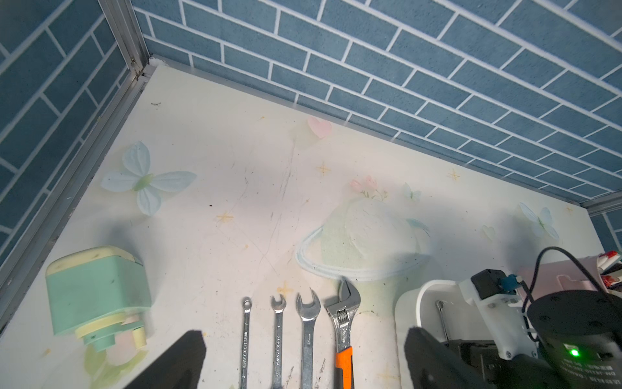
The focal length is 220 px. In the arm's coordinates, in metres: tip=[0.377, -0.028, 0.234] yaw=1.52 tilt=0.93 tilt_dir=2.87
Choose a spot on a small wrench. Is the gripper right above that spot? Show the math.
Small wrench: pixel (247, 304)
Where the gripper would land: (255, 319)
Gap right in the image ≈ -0.012 m
Gap up in the image ≈ 0.017 m
Image right, in the arm's axes = (cos(yaw), sin(yaw)) = (cos(1.52), sin(1.52)) = (0.051, 0.999)
Image up, in the arm's axes = (-sin(yaw), cos(yaw)) = (-0.999, 0.051)
Move = gap right * image right + gap up * image up = -0.012 * (0.051, 0.999) + 0.017 * (-0.999, 0.051) = (-0.018, -0.011) m
Target = tip + move = (0.377, -0.028) + (-0.018, -0.011) = (0.359, -0.039) m
Length of the move = sqrt((-0.018)^2 + (-0.011)^2) = 0.021 m
Lined up (within 0.02 m)? 0.021 >= 0.02, so no
